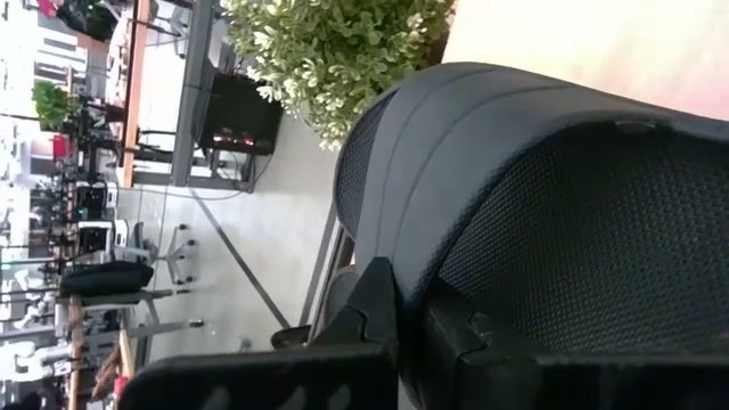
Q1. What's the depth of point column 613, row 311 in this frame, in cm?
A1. 12.1 cm

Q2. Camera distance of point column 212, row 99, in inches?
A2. 87.6 in

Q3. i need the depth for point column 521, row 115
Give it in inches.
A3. 3.2 in

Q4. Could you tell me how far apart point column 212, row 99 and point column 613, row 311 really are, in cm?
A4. 244.1 cm

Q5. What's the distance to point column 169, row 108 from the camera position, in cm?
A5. 240.8 cm

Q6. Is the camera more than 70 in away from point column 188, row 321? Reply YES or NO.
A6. YES

